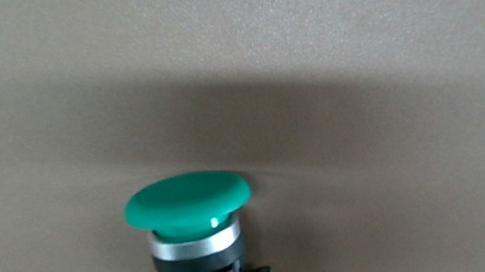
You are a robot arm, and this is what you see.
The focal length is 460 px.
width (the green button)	38 mm
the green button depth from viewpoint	136 mm
